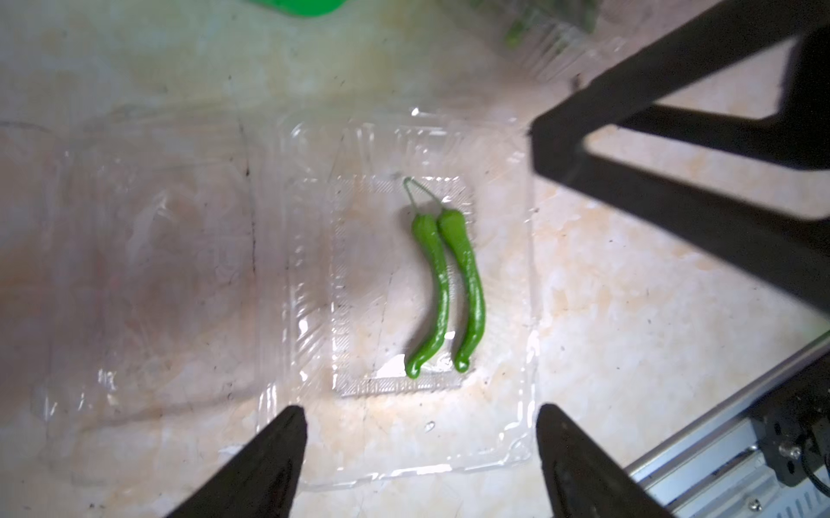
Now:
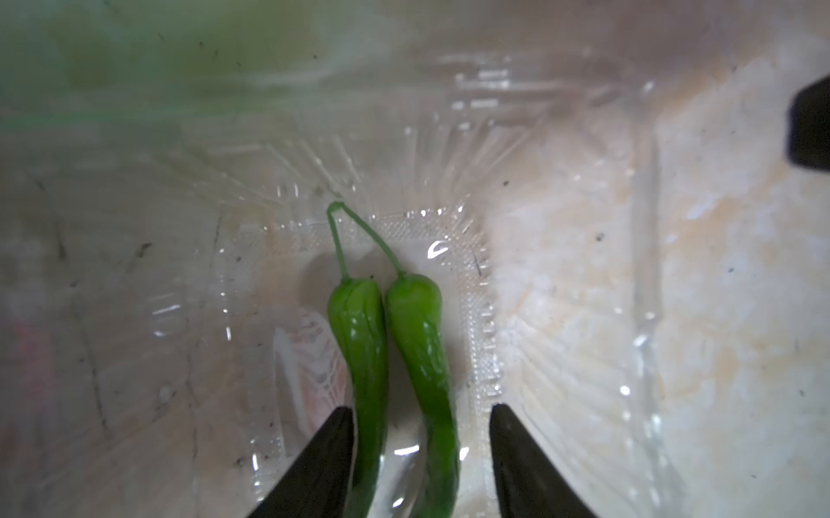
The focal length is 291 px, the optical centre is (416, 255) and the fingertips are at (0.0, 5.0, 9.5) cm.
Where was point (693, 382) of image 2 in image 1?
[585, 303]
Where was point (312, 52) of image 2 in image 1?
[392, 88]
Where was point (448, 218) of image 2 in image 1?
[452, 184]
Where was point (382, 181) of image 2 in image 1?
[419, 159]
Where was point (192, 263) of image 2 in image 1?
[315, 190]
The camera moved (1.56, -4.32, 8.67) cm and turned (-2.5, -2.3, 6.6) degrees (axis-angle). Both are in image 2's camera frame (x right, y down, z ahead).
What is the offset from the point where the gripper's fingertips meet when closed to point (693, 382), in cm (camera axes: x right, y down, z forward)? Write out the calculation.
Same point in image 1: (585, 303)
Lens distortion: small
Without the rotation = (585, 303) rotated by (2.5, 2.3, -6.6) degrees = (604, 270)
Disparity in y = 270 - 382 = -112 px
Pixels from centre = 270 - 255 = 15 px
Depth = (focal length * move down - pixels from centre * move ahead) / disparity = (291 * (-4.32) - 15 * 8.67) / (-112) = (-1257.12 - 130.05) / (-112) = -1387.17 / (-112) = 12.4 cm
Right of the camera ~ 11.8 cm
Down from the camera ~ 5.1 cm
Offset = (right, down, depth) - fingertips = (11.8, 5.1, 12.4) - (0.0, 5.0, 9.5) = (11.8, 0.1, 2.9) cm
Between the fingers? no
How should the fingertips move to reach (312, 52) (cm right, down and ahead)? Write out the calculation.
Same point in image 1: (392, 88)
Lens distortion: small
Without the rotation = (392, 88) rotated by (2.5, 2.3, -6.6) degrees = (383, 75)
Disparity in x = 383 - 312 = 71 px
Pixels from centre = 383 - 416 = -33 px
Depth = (focal length * move right - pixels from centre * move ahead) / disparity = (291 * 1.56 - (-33) * 8.67) / 71 = (453.96 - (-286.11)) / 71 = 740.07 / 71 = 10.4 cm
Right of the camera ~ -3.7 cm
Down from the camera ~ -6.8 cm
Offset = (right, down, depth) - fingertips = (-3.7, -6.8, 10.4) - (0.0, 5.0, 9.5) = (-3.7, -11.8, 0.9) cm
Between the fingers? no
